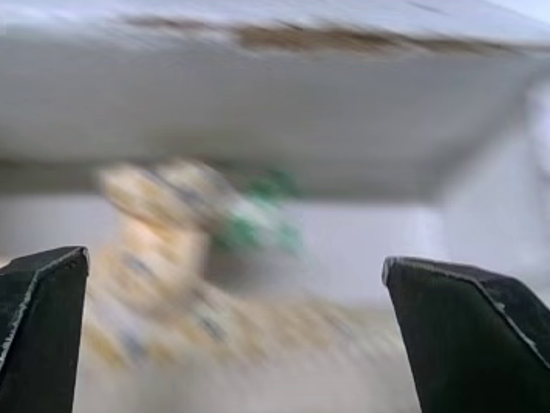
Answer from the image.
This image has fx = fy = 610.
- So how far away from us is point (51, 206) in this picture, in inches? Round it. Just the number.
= 8
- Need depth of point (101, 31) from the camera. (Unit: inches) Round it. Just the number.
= 6
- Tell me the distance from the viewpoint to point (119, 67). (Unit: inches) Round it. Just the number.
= 6
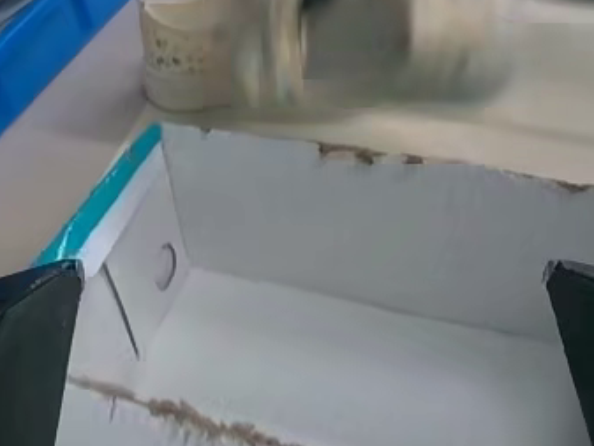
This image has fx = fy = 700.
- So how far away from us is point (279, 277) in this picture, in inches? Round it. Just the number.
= 13
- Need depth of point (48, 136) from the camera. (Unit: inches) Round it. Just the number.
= 17
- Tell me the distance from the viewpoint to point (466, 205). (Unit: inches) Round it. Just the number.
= 11
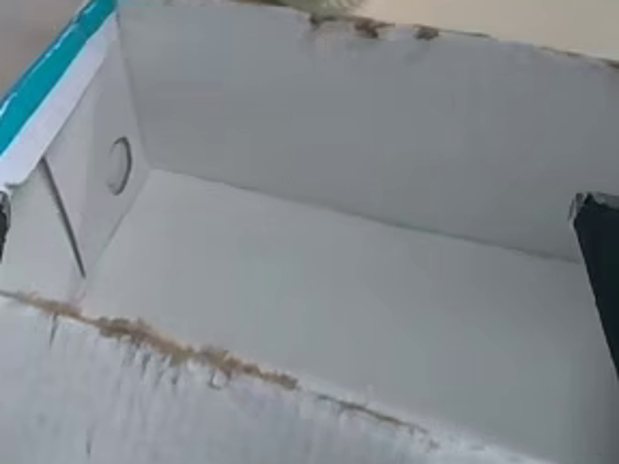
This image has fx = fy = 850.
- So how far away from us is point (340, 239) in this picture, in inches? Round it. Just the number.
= 12
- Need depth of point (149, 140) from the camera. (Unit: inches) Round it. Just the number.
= 13
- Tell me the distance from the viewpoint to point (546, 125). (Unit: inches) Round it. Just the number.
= 11
